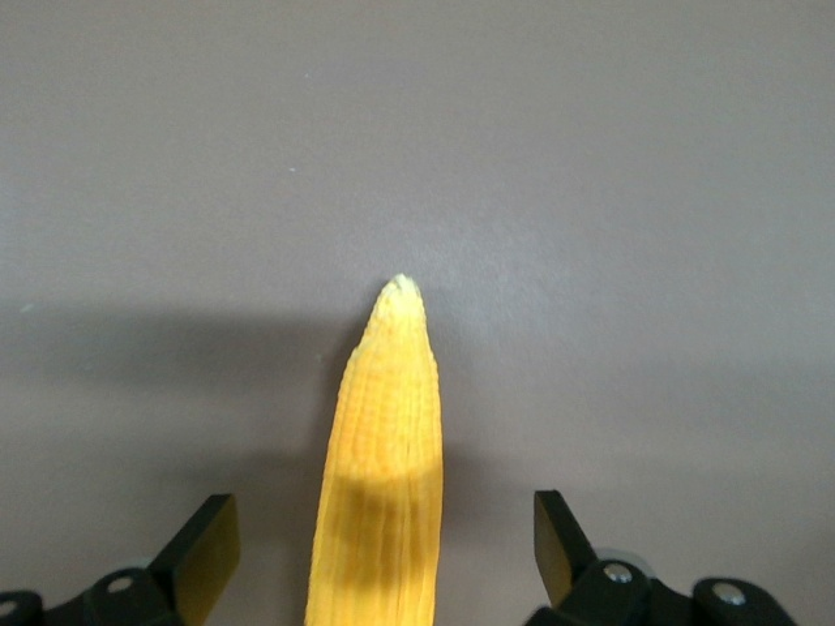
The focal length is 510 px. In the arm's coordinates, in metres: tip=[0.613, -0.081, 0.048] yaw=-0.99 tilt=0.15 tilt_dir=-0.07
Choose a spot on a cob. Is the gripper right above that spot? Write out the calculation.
Cob: at (385, 444)
Where the gripper would land: (386, 488)
Offset right in the picture ≈ 0.000 m
Offset up in the picture ≈ 0.015 m
Picture right, in the arm's axes = (cos(yaw), sin(yaw)) = (cos(-0.99), sin(-0.99)) = (0.549, -0.836)
Picture up, in the arm's axes = (-sin(yaw), cos(yaw)) = (0.836, 0.549)
Move = offset right · picture right + offset up · picture up = 0.000 · (0.549, -0.836) + 0.015 · (0.836, 0.549) = (0.013, 0.008) m
Target = tip + move = (0.613, -0.081) + (0.013, 0.008) = (0.626, -0.073) m
Distance to move = √(0.013² + 0.008²) = 0.015 m
Lined up (within 0.02 m)? 0.015 < 0.02, so yes
